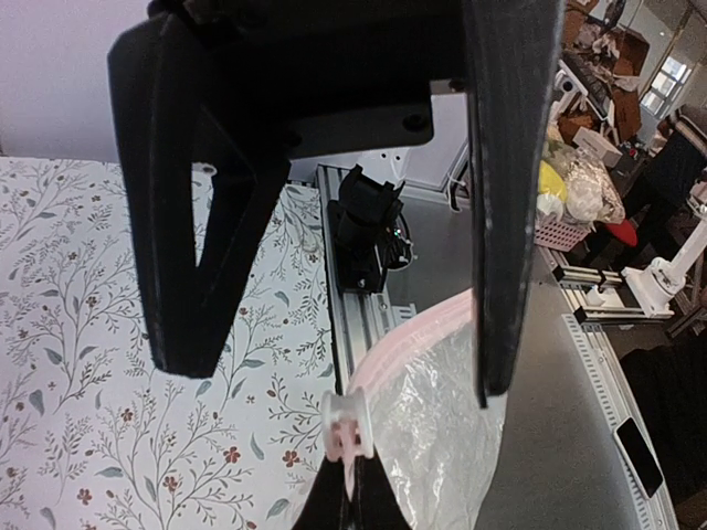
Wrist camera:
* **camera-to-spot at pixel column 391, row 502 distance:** 6.2 cm
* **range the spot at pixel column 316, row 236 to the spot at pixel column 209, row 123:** 51.9 cm
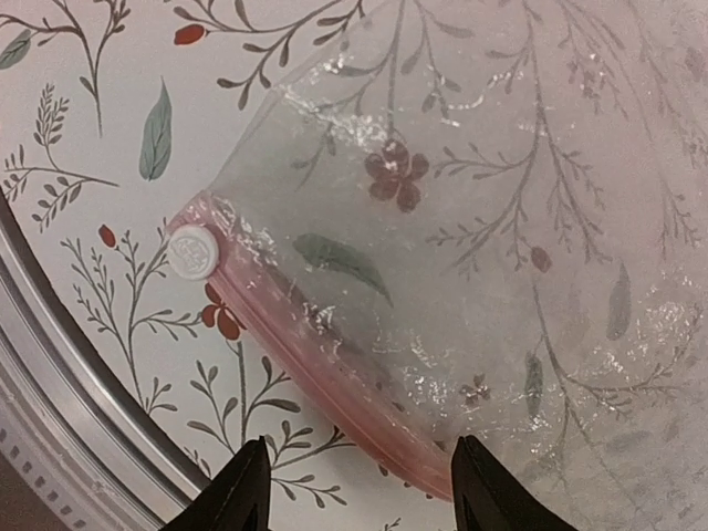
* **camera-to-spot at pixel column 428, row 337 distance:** 10.7 cm
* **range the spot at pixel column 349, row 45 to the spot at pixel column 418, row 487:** 14.3 cm
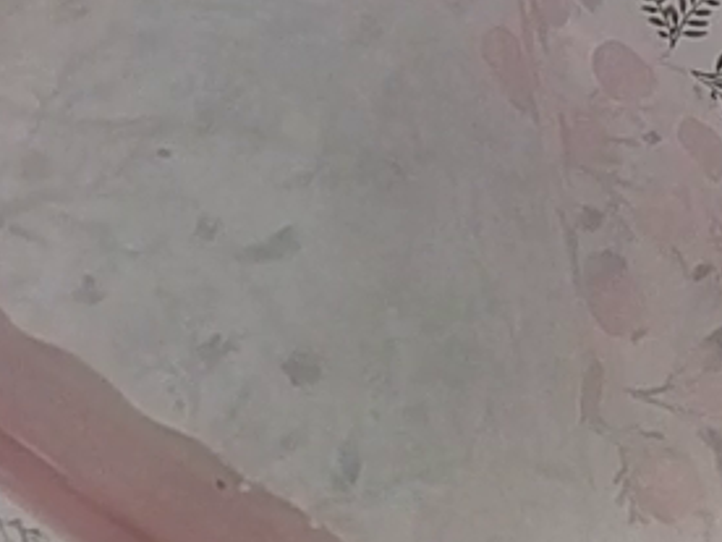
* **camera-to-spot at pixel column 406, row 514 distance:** 33.0 cm
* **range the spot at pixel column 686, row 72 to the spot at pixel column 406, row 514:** 22.4 cm
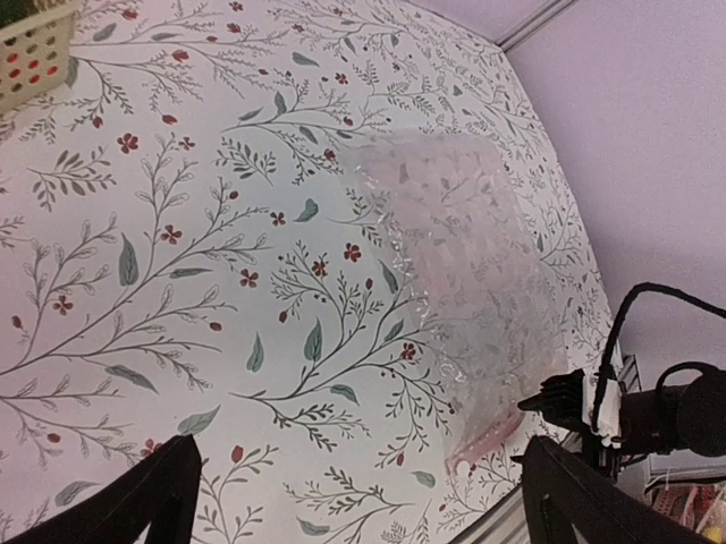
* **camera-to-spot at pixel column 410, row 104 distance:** 43.4 cm
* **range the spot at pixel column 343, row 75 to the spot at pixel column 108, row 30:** 24.6 cm
